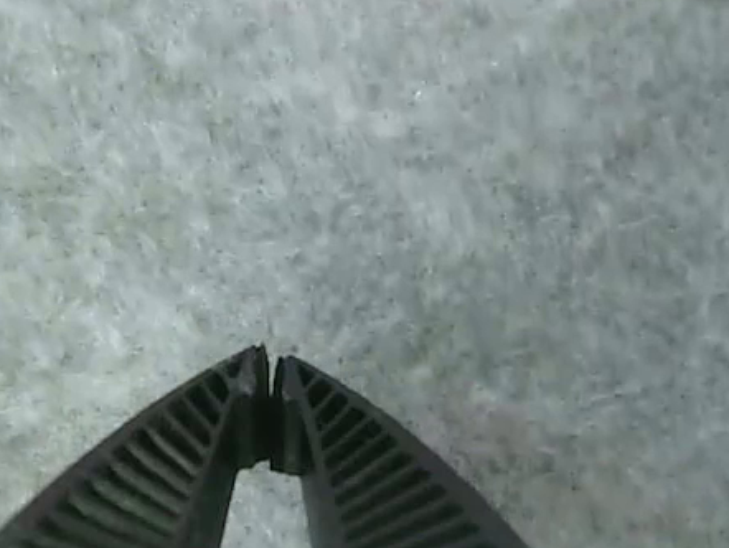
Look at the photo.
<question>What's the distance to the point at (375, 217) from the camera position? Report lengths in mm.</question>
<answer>About 153 mm from the camera.</answer>
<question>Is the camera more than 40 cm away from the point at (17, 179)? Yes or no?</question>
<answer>no</answer>
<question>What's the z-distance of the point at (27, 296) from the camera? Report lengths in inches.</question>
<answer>Its depth is about 6.3 in.</answer>
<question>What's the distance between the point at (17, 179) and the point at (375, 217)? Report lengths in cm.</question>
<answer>8.0 cm or so.</answer>
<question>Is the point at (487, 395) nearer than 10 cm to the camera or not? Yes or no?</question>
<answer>no</answer>
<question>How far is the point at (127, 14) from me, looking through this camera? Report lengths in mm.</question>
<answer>It's roughly 158 mm from the lens.</answer>
